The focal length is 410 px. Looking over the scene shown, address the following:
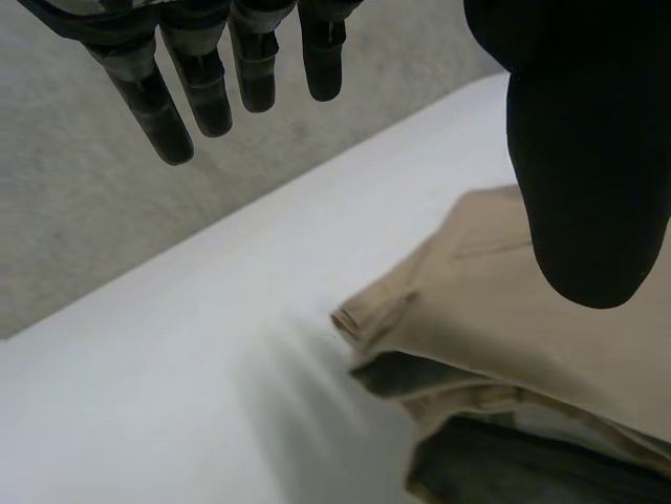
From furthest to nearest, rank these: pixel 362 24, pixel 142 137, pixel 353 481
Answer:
pixel 362 24
pixel 142 137
pixel 353 481

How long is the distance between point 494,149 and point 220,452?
0.443 m

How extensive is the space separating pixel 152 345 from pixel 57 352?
0.176 meters

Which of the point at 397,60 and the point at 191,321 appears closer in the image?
the point at 191,321

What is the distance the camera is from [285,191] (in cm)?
70.0

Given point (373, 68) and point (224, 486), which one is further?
point (373, 68)

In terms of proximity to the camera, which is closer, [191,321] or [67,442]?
[67,442]

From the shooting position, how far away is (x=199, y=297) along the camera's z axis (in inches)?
18.27

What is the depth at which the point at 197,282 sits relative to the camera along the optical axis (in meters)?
0.502

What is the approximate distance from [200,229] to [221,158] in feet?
0.413

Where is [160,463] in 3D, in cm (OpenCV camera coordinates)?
(-11.6, 13.7, 26.9)

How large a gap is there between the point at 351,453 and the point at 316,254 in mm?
245

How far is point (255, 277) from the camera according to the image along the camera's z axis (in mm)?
452

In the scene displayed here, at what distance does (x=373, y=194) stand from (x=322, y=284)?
0.185 m

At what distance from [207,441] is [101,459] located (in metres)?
0.091

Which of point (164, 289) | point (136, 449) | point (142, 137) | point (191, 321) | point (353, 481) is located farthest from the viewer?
point (142, 137)

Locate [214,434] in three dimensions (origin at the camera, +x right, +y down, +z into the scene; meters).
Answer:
(-0.082, 0.119, 0.274)

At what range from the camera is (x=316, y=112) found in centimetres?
74.2

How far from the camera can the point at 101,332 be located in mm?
489

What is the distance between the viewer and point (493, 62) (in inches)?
35.42

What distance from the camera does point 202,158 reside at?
2.212ft

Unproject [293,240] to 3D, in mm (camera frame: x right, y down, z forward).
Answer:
(-52, -17, 497)

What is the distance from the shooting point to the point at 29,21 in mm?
531
